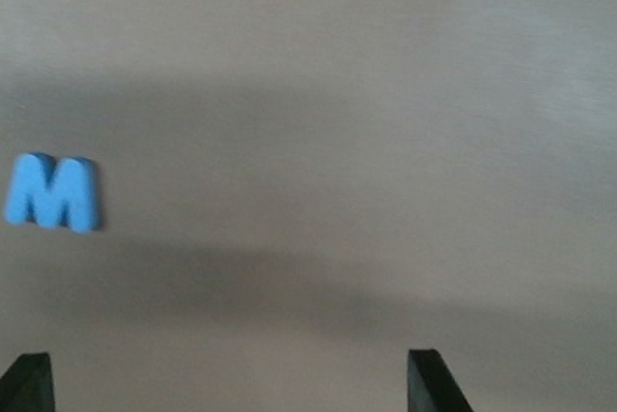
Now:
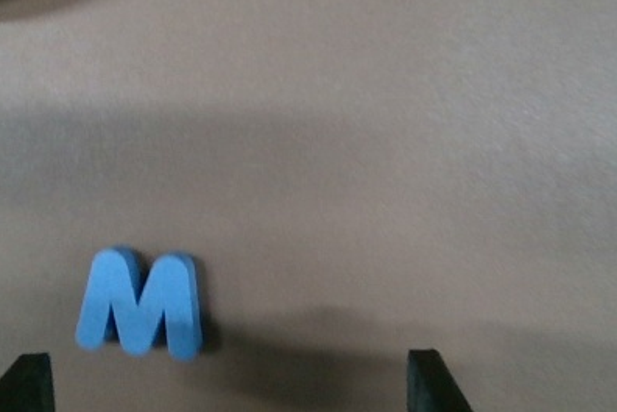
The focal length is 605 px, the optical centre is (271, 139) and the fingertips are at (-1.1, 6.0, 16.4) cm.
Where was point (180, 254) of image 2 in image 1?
[80, 158]
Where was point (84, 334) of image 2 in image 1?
[10, 213]
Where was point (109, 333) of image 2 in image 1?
[28, 212]
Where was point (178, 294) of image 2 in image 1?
[77, 184]
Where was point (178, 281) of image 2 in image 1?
[76, 176]
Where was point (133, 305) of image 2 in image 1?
[44, 193]
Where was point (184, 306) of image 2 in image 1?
[81, 193]
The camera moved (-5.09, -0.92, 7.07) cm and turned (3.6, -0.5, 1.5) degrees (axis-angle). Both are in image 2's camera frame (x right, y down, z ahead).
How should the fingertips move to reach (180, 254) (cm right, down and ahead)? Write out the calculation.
Match in image 1: (80, 158)
Lens distortion: small
Without the rotation = (80, 158) rotated by (-3.6, 0.5, -1.5) degrees = (86, 201)
Disparity in x = 86 - 180 = -94 px
Pixels from centre = 86 - 271 = -185 px
Depth = (focal length * move right - pixels from centre * move ahead) / disparity = (605 * (-5.09) - (-185) * 7.07) / (-94) = (-3079.45 - (-1307.95)) / (-94) = -1771.5 / (-94) = 18.8 cm
Right of the camera = (x - centre x) * depth / focal length = (180 - 271) * 18.8 / 605 = -2.8 cm
Down from the camera = (y - centre y) * depth / focal length = (254 - 139) * 18.8 / 605 = 3.6 cm
Offset = (right, down, depth) - fingertips = (-2.8, 3.6, 18.8) - (-1.1, 6.0, 16.4) = (-1.7, -2.4, 2.4) cm
If I closed now, would that point be between the fingertips? no
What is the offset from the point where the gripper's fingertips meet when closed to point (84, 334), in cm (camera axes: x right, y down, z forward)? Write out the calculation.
Match in image 1: (10, 213)
Lens distortion: small
Without the rotation = (10, 213) rotated by (-3.6, 0.5, -1.5) degrees = (16, 258)
Disparity in y = 258 - 334 = -76 px
Pixels from centre = 258 - 139 = 119 px
Depth = (focal length * move down - pixels from centre * move ahead) / disparity = (605 * (-0.92) - 119 * 7.07) / (-76) = (-556.6 - 841.33) / (-76) = -1397.93 / (-76) = 18.4 cm
Right of the camera = (x - centre x) * depth / focal length = (84 - 271) * 18.4 / 605 = -5.7 cm
Down from the camera = (y - centre y) * depth / focal length = (334 - 139) * 18.4 / 605 = 5.9 cm
Offset = (right, down, depth) - fingertips = (-5.7, 5.9, 18.4) - (-1.1, 6.0, 16.4) = (-4.6, -0.1, 2.0) cm
If I closed now, would that point be between the fingertips? no
